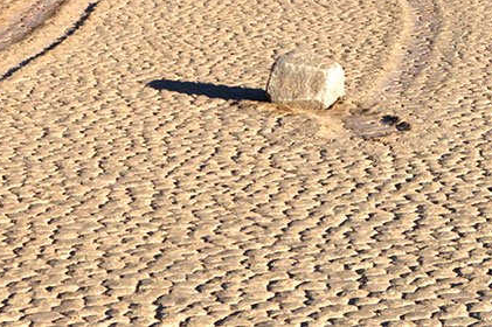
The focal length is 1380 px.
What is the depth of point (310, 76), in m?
5.555
